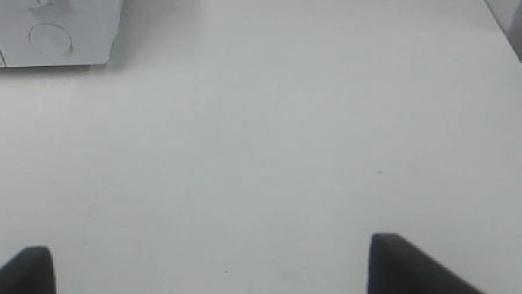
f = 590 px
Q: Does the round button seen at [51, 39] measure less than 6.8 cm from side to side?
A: Yes.
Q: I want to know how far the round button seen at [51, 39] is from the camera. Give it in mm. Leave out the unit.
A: 493
